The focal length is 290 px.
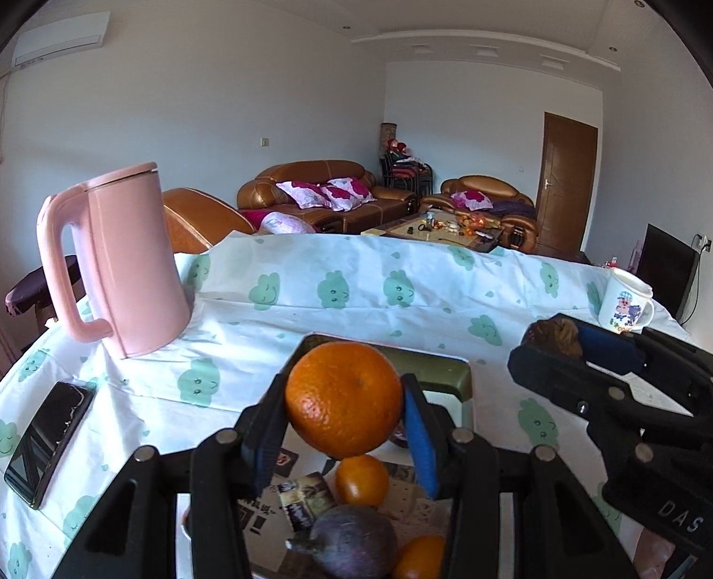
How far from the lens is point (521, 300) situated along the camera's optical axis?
0.410 metres

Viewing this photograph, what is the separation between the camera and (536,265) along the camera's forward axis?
43.2cm

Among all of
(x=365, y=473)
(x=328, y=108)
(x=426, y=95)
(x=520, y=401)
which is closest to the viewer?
(x=365, y=473)

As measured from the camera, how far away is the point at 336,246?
0.433m

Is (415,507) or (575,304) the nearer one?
(415,507)

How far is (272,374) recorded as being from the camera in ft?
0.846

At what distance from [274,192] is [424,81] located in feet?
10.879

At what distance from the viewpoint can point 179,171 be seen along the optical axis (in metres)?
1.892

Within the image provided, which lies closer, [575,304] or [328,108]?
[575,304]

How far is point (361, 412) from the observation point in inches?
3.57

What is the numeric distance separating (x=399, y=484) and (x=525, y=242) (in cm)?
340.1

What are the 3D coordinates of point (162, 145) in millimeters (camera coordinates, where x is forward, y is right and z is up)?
(1674, -1507, 1175)

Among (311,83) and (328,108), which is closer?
(311,83)

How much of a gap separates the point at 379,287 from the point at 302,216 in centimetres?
181.7

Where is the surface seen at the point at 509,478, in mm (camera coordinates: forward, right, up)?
(58, 44, -51)

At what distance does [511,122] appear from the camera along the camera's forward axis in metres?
3.264

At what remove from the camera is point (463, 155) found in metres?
3.823

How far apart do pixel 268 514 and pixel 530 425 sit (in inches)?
9.12

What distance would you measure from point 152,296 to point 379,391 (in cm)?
29.8

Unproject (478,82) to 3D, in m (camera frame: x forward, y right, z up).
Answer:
(3.229, 1.871, 3.177)

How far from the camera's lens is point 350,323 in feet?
1.142

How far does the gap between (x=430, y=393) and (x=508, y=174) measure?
4.397 metres

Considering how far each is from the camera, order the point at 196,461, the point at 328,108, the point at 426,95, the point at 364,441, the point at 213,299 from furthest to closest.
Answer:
the point at 426,95
the point at 328,108
the point at 213,299
the point at 364,441
the point at 196,461
